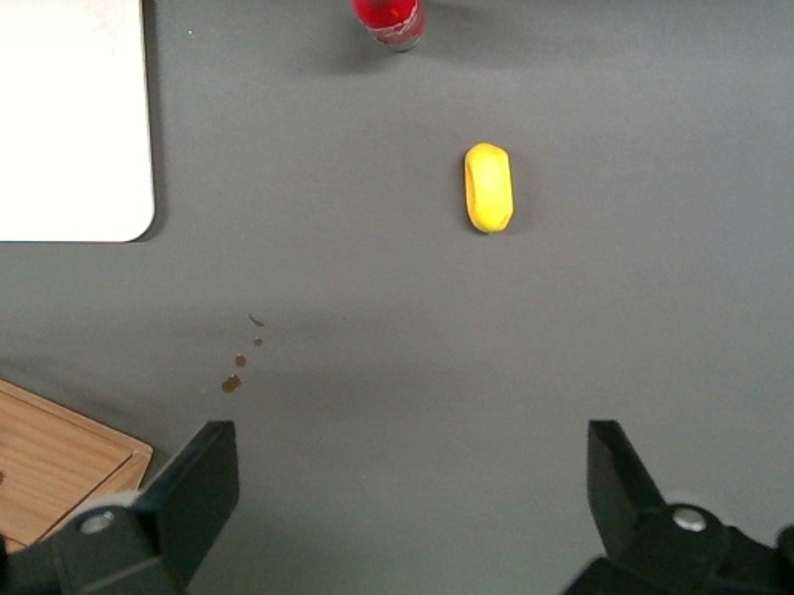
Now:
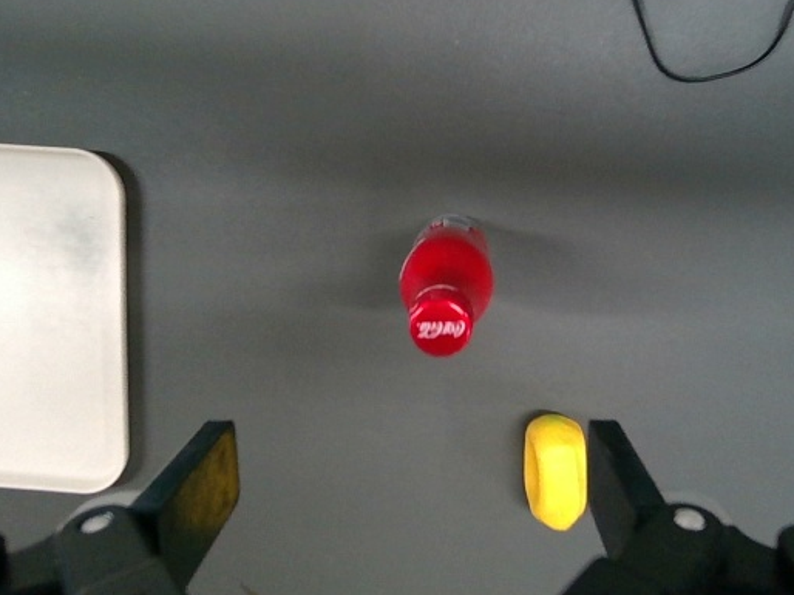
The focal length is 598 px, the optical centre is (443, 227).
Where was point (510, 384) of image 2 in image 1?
[451, 127]
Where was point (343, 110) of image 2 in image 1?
out of view
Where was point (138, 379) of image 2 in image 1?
[158, 147]
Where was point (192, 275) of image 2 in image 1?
[197, 57]
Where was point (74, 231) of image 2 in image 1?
[102, 27]
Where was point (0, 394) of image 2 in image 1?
[49, 168]
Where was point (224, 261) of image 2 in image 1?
[222, 44]
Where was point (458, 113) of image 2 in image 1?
out of view
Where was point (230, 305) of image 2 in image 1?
[229, 79]
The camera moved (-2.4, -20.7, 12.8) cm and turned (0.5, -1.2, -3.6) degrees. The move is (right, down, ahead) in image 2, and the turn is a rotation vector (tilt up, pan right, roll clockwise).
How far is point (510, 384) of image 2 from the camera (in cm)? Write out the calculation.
In image 1: (451, 127)
Lens distortion: small
Without the rotation = (451, 127) rotated by (-0.5, 1.2, 3.6) degrees = (470, 133)
Shift in y = 133 - 384 = -251 px
Pixels from centre = 133 - 227 = -94 px
Depth = (focal length × move down - pixels from centre × move ahead) / shift = (598 × (-20.7) - (-94) × 12.8) / (-251) = (-12378.6 - (-1203.2)) / (-251) = -11175.4 / (-251) = 44.5 cm
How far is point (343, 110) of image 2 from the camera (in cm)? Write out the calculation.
In image 1: out of view, so can't triangulate
Depth by eye ≈ 42.2 cm
